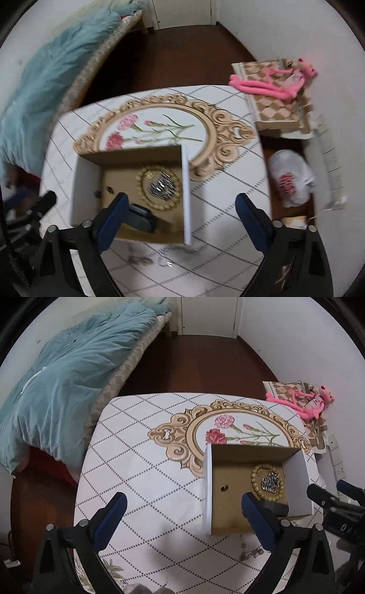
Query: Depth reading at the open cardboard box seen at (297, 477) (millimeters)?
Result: 190 millimeters
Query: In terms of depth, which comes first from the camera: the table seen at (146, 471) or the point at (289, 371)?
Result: The table seen at (146, 471)
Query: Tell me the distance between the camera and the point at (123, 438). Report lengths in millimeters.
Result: 280 millimeters
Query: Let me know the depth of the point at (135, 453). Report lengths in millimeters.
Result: 264 millimeters
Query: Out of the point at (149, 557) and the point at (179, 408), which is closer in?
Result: The point at (149, 557)
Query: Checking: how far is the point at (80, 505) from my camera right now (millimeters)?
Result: 216 millimeters
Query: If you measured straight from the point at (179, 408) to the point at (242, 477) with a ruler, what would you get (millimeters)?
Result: 204 millimeters
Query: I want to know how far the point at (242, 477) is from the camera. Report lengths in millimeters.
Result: 236 millimeters
